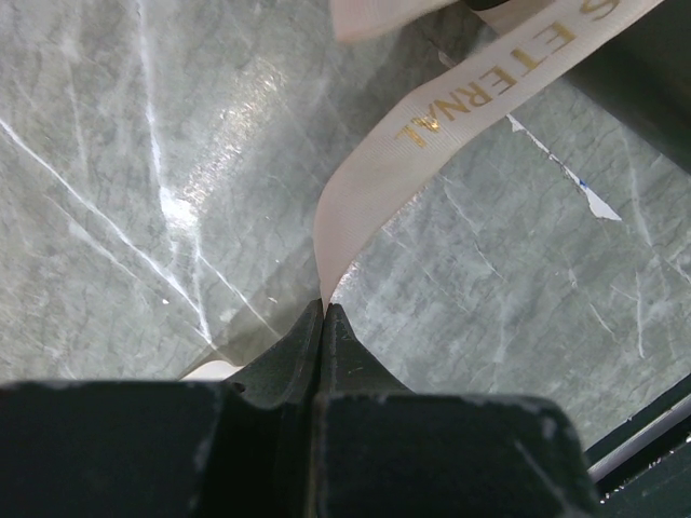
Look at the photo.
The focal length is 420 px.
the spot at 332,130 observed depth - 17 centimetres
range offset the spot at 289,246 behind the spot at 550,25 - 6 centimetres
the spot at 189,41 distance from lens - 15 centimetres
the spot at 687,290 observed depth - 20 centimetres
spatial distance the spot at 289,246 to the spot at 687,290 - 19 centimetres
